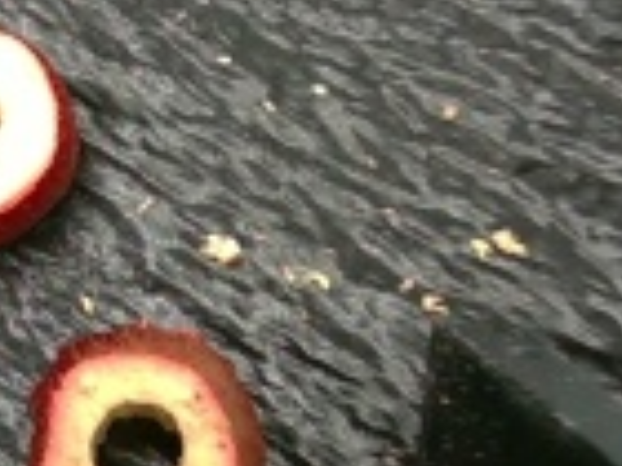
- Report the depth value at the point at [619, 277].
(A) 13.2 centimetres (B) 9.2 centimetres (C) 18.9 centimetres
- A
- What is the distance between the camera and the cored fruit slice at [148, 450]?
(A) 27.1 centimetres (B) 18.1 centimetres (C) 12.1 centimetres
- C
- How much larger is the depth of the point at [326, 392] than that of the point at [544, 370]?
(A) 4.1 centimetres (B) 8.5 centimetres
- A
